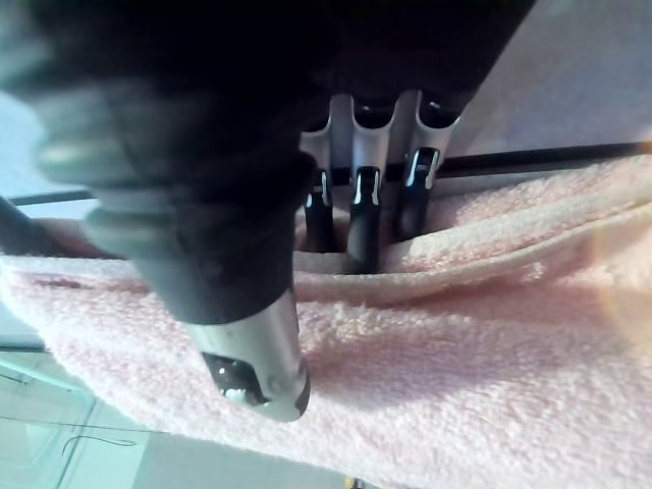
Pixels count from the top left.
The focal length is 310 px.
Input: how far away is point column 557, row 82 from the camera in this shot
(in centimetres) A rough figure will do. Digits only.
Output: 9
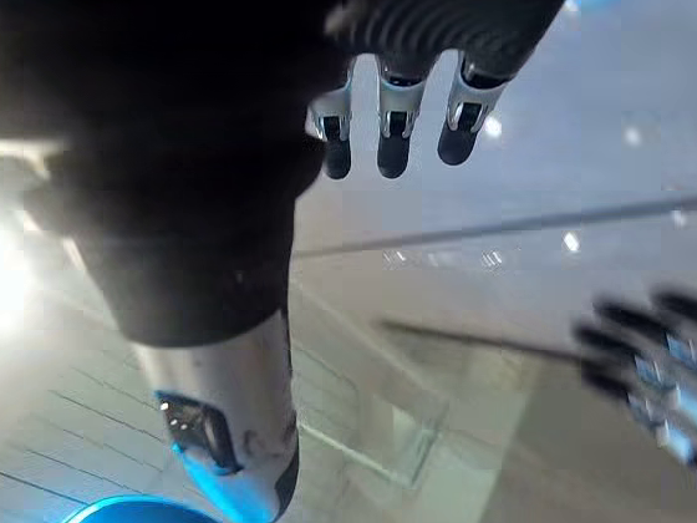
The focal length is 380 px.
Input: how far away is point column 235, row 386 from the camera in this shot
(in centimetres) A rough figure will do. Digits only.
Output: 7
